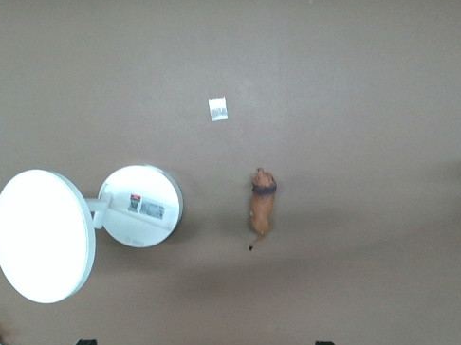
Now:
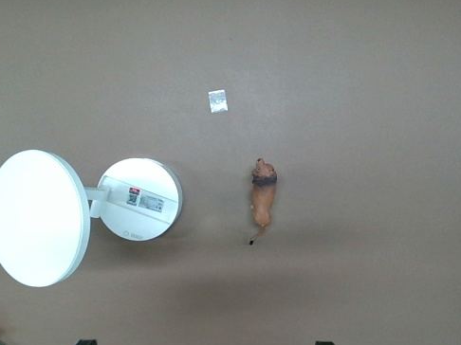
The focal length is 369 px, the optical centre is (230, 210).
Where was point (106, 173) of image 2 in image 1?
[107, 181]
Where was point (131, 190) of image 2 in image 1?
[132, 197]
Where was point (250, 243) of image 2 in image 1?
[250, 248]
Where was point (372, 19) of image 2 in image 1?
[372, 27]
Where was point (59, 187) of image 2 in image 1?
[64, 207]
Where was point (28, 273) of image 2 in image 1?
[35, 289]
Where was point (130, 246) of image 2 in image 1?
[131, 252]
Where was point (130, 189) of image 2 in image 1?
[131, 196]
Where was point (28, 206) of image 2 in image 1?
[34, 224]
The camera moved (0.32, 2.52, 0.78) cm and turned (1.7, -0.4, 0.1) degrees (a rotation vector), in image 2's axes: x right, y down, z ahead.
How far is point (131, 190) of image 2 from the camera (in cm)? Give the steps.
In image 1: (132, 197)
Lens distortion: small
With the camera's turn undone = (132, 197) rotated by (-1.7, 0.4, -0.1) degrees = (135, 208)
Shift in y = 208 − 190 = 18 px
Pixels from centre = 208 − 210 = -2 px
Depth = (focal length × move down − pixels from centre × move ahead) / shift = (369 × 2.52 − (-2) × 0.78) / 18 = (929.88 − (-1.56)) / 18 = 931.44 / 18 = 51.7 cm
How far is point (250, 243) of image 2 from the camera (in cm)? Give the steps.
In image 1: (250, 248)
Lens distortion: small
With the camera's turn undone = (250, 248) rotated by (-1.7, 0.4, -0.1) degrees = (253, 259)
Shift in y = 259 − 243 = 16 px
Pixels from centre = 259 − 210 = 49 px
Depth = (focal length × move down − pixels from centre × move ahead) / shift = (369 × 2.52 − 49 × 0.78) / 16 = (929.88 − 38.22) / 16 = 891.66 / 16 = 55.7 cm
